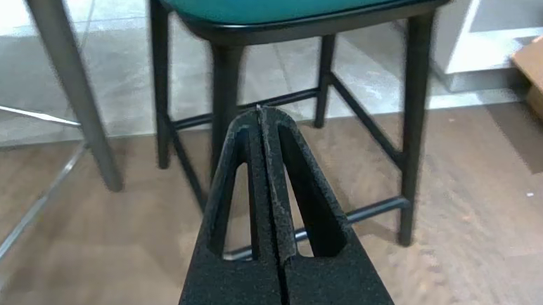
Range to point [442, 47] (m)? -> Roughly 1.150 metres from the viewpoint.
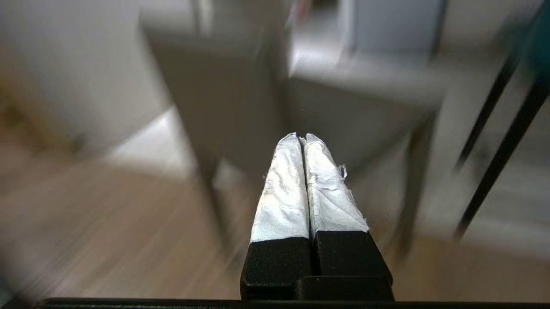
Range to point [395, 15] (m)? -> Roughly 2.070 metres from the viewpoint.
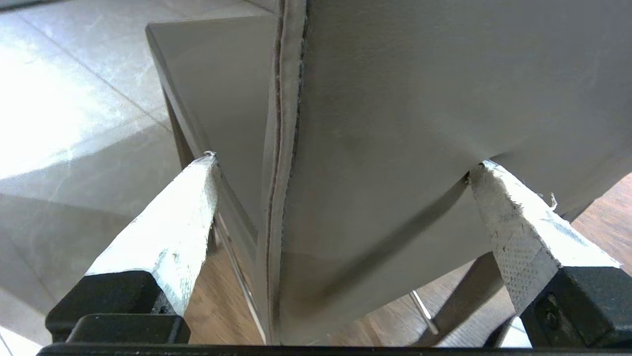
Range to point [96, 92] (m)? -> Roughly 1.294 metres from the viewpoint.
